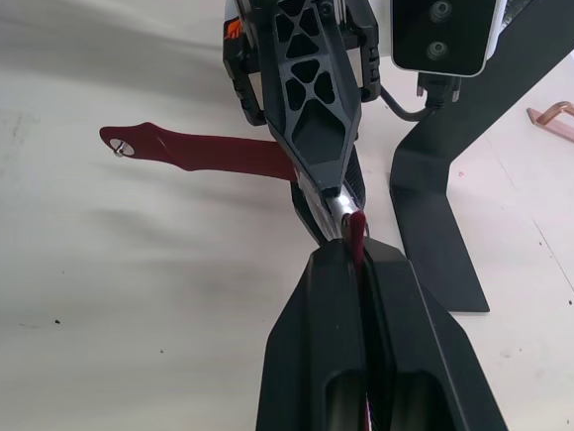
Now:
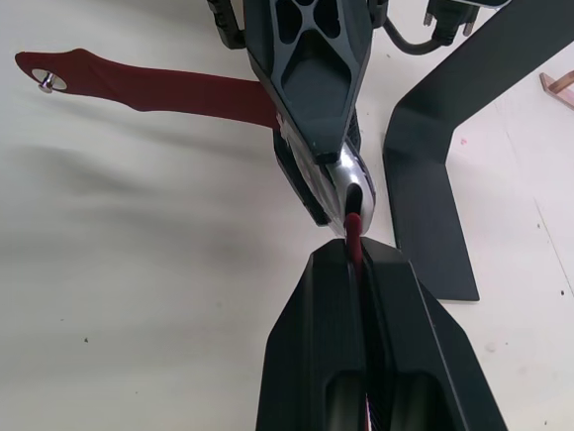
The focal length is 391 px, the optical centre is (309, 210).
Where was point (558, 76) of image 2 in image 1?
[544, 110]
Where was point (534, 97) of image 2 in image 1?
[524, 130]
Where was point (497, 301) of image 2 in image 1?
[507, 312]
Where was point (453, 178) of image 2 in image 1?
[455, 207]
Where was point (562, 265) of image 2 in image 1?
[567, 277]
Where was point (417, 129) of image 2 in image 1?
[417, 167]
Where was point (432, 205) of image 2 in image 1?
[438, 231]
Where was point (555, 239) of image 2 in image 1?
[558, 254]
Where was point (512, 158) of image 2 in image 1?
[508, 185]
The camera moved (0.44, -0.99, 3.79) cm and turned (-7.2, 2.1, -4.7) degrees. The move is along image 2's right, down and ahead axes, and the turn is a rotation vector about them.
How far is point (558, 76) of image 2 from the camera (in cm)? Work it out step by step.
In image 1: (544, 110)
Lens distortion: small
With the camera's turn undone = (544, 110) rotated by (7.2, -2.1, 4.7) degrees = (543, 78)
Shift in x = 543 − 558 = -15 px
Pixels from centre = 543 − 309 = 234 px
Depth = (focal length × move right − pixels from centre × move ahead) / shift = (391 × 0.44 − 234 × 3.79) / (-15) = (172.04 − 886.86) / (-15) = -714.82 / (-15) = 47.7 cm
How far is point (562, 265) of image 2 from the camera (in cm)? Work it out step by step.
In image 1: (567, 277)
Lens distortion: small
With the camera's turn undone = (567, 277) rotated by (7.2, -2.1, 4.7) degrees = (539, 246)
Shift in x = 539 − 562 = -23 px
Pixels from centre = 539 − 309 = 230 px
Depth = (focal length × move right − pixels from centre × move ahead) / shift = (391 × 0.44 − 230 × 3.79) / (-23) = (172.04 − 871.7) / (-23) = -699.66 / (-23) = 30.4 cm
